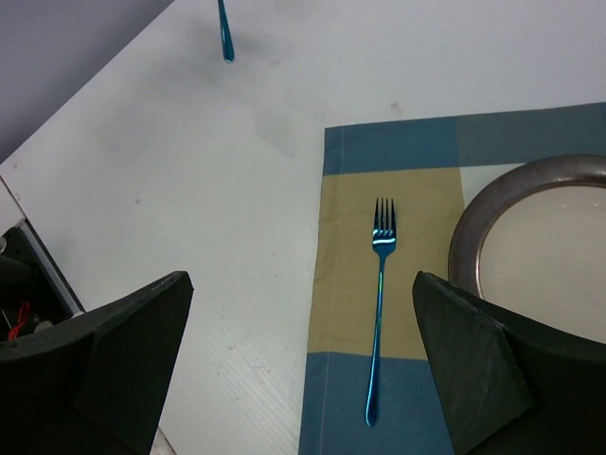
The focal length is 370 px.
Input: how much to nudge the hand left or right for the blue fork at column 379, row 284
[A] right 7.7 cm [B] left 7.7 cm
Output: A
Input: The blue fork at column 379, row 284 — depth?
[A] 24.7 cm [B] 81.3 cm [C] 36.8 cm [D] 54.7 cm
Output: C
